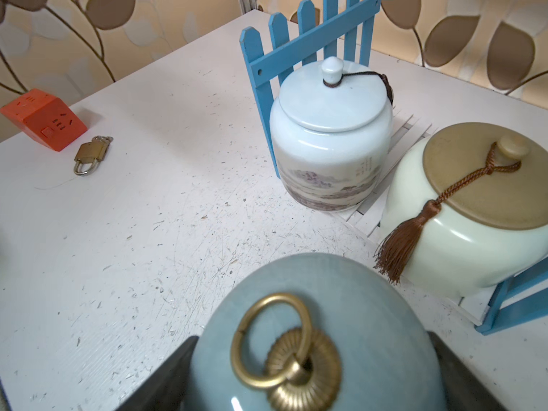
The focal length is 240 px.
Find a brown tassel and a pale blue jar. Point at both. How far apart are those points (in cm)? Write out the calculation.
Brown tassel: at (398, 245), depth ≈ 20.2 cm
Pale blue jar: at (391, 399), depth ≈ 6.7 cm
Gap in the image plane ≈ 5.8 cm
Depth gap = 20.2 - 6.7 = 13.5 cm
Distance = √(gap in the image plane² + depth gap²) = √(5.8² + 13.5²) = 14.7 cm
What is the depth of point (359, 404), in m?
0.07
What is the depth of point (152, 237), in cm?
31.0
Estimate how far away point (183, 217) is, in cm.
32.3
